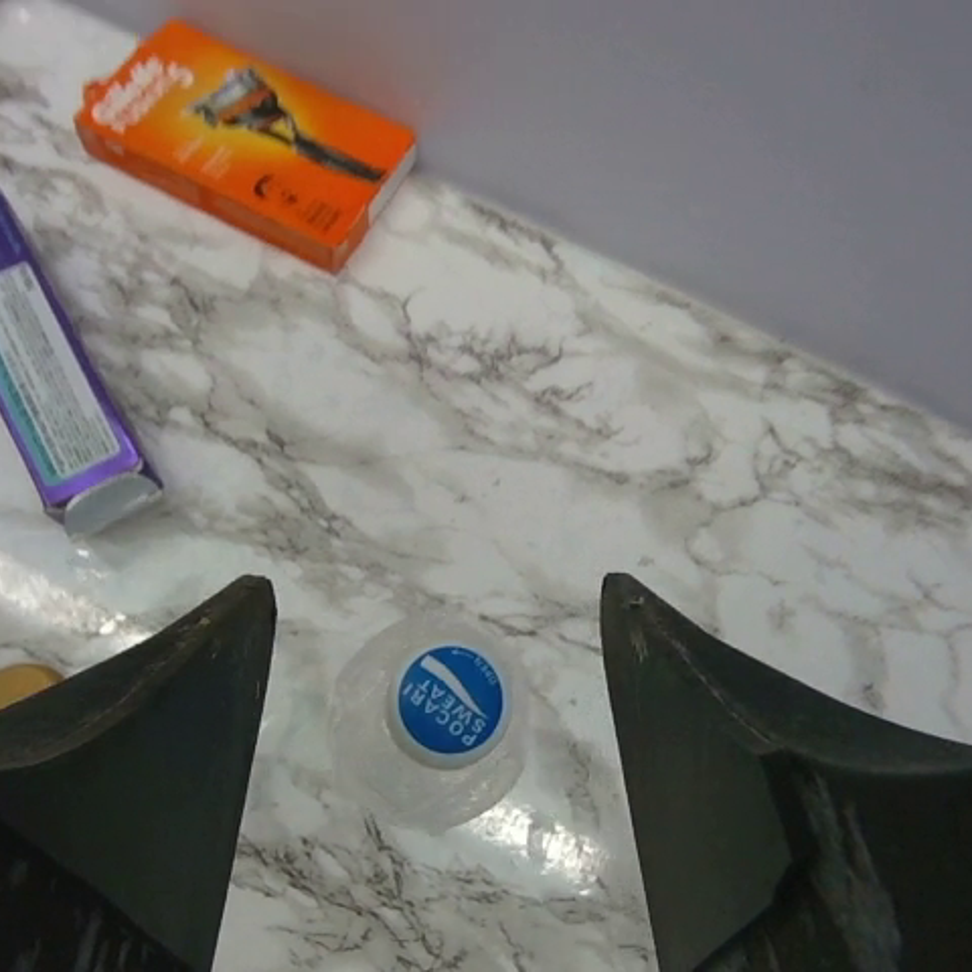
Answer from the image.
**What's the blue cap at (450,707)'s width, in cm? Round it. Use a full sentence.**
The real-world width of the blue cap at (450,707) is close to 3 cm.

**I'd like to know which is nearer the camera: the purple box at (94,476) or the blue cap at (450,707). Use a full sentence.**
In this photo, of the purple box at (94,476) and the blue cap at (450,707), the one closer to the camera is the blue cap.

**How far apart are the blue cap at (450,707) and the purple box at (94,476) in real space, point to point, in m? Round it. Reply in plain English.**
Straight-line distance, the blue cap at (450,707) to the purple box at (94,476): 0.26 m.

